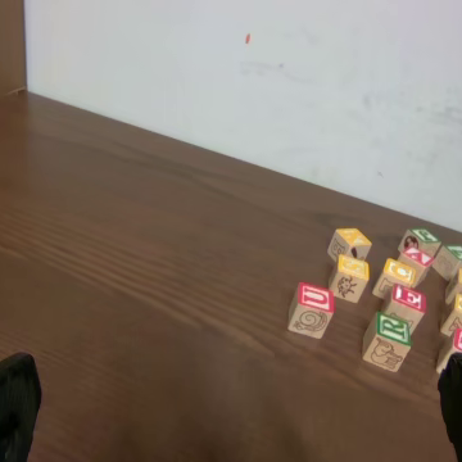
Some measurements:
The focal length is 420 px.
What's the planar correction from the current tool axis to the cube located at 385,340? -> Shift 11.6 centimeters to the right and 14.6 centimeters down.
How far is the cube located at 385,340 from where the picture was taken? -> It's 32.2 centimeters away.
